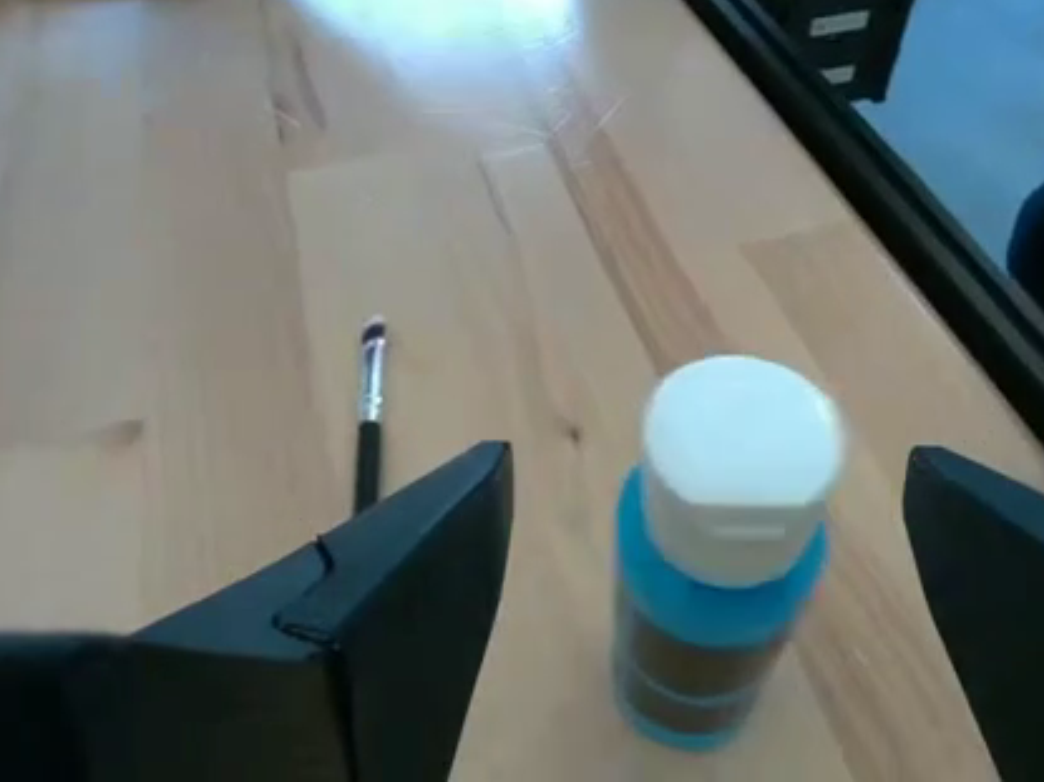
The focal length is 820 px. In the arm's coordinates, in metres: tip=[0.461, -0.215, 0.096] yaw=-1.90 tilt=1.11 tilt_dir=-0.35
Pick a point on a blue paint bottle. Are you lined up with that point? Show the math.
Blue paint bottle: at (725, 546)
Going straight down, the gripper lands at: (706, 479)
Gap right in the image ≈ 0.003 m
Gap up in the image ≈ -0.009 m
Image right, in the arm's axes = (cos(yaw), sin(yaw)) = (cos(-1.90), sin(-1.90)) = (-0.323, -0.946)
Image up, in the arm's axes = (-sin(yaw), cos(yaw)) = (0.946, -0.323)
Move = gap right × image right + gap up × image up = 0.003 × (-0.323, -0.946) + (-0.009) × (0.946, -0.323) = (-0.009, 0.000) m
Goal = tip + move = (0.461, -0.215) + (-0.009, 0.000) = (0.452, -0.215) m
Length of the move = √((-0.009)² + 0.000²) = 0.009 m
Lined up (within 0.02 m)? 0.009 < 0.02, so yes
